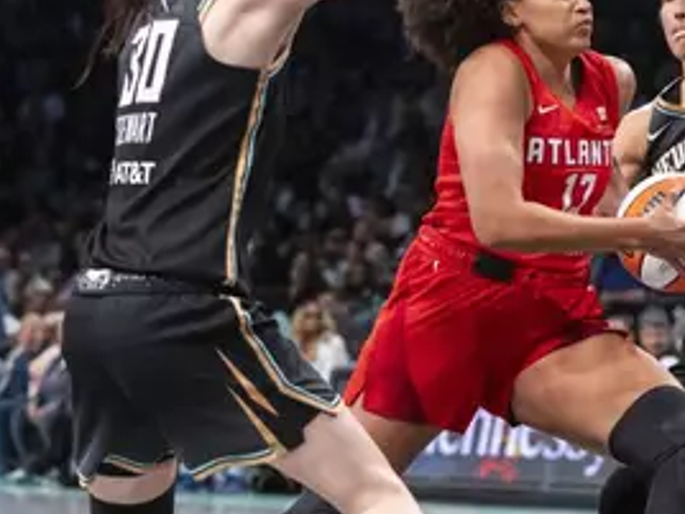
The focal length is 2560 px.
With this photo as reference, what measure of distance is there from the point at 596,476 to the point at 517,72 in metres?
11.3

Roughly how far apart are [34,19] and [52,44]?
60 centimetres

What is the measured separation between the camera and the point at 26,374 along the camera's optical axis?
21.4m

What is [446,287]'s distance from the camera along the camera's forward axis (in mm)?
6448

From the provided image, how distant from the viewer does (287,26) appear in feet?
18.2

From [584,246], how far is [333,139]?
2386 cm

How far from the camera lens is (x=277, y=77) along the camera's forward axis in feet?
18.6

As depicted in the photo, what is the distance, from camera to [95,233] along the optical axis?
230 inches

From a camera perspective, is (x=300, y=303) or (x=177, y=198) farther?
(x=300, y=303)

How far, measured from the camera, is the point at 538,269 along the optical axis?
640cm

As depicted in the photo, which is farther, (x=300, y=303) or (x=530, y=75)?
(x=300, y=303)

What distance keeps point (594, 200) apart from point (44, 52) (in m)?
27.2

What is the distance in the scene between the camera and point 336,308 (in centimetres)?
2131

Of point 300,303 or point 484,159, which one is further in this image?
point 300,303

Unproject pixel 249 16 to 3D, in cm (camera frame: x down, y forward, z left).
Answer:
(-52, 554, 20)

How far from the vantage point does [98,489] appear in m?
5.97

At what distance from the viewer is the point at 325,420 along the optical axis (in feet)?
18.2

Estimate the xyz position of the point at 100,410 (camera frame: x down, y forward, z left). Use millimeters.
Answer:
(340, 5705, 535)

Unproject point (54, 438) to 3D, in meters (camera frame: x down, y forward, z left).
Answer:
(1.48, 20.99, 2.34)

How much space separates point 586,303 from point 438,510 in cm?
1152

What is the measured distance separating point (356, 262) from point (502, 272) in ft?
56.3
